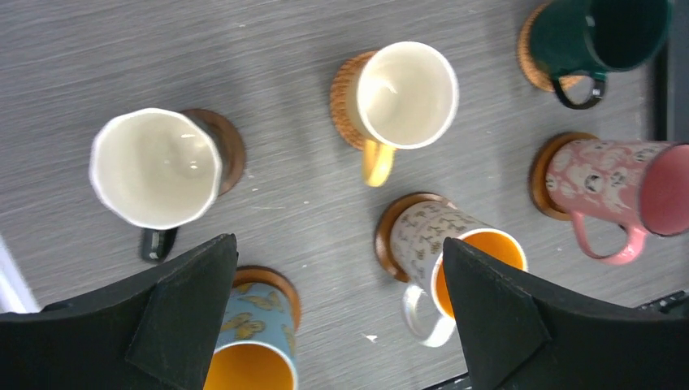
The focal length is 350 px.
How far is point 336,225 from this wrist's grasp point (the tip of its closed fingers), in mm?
248

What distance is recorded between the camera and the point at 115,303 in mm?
72

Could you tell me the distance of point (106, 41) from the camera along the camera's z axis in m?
0.322

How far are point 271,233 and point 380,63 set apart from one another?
208mm

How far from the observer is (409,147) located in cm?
27.9

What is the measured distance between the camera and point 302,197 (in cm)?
38.4

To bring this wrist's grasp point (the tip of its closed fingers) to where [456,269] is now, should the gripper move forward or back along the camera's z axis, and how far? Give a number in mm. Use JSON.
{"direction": "back", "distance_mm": 21}

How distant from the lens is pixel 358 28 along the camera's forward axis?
14.14 inches

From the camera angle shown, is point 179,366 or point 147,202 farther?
point 147,202

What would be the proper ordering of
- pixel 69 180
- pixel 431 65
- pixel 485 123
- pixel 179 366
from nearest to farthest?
pixel 179 366 < pixel 431 65 < pixel 69 180 < pixel 485 123

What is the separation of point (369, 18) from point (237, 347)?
0.350 meters

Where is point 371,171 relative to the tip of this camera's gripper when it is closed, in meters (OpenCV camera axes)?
(0.025, -0.040, 0.140)

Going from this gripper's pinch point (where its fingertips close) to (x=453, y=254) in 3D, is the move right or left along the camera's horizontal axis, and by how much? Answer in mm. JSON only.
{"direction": "right", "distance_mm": 43}

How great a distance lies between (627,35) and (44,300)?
650 millimetres

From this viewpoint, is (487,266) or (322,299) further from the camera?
(322,299)

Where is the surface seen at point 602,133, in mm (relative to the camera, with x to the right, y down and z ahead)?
(322, -80, 434)

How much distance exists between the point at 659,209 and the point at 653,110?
0.168 meters

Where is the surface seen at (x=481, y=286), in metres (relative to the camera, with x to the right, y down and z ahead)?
(0.042, 0.027, 0.106)

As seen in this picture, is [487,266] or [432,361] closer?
[487,266]

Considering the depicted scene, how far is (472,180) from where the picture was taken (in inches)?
16.34

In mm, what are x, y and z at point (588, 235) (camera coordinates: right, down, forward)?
(324, 50, 460)

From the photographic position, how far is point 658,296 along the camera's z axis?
0.502 m

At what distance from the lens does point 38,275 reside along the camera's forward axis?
0.351 m

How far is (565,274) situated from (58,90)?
24.24 inches

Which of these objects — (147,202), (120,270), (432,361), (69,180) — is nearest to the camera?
(147,202)

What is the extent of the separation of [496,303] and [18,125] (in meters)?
0.424

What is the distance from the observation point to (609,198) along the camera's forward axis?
1.095 ft
